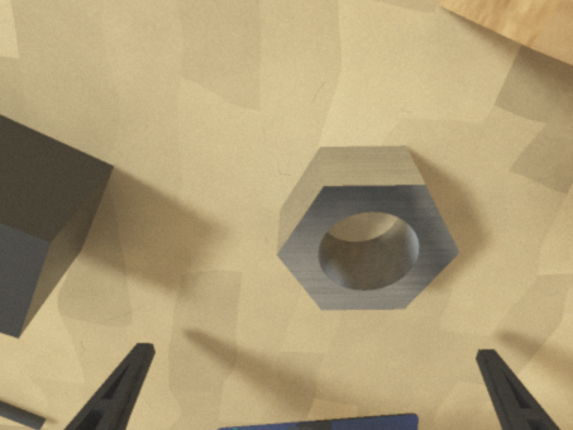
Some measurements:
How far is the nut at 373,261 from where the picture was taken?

11.5 centimeters

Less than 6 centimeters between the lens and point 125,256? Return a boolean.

False

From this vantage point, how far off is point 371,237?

12.2 centimeters

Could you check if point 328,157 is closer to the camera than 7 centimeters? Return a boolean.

False

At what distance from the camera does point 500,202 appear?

11.4 centimeters

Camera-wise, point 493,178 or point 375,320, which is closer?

Point 493,178

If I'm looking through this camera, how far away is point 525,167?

10.8 centimeters

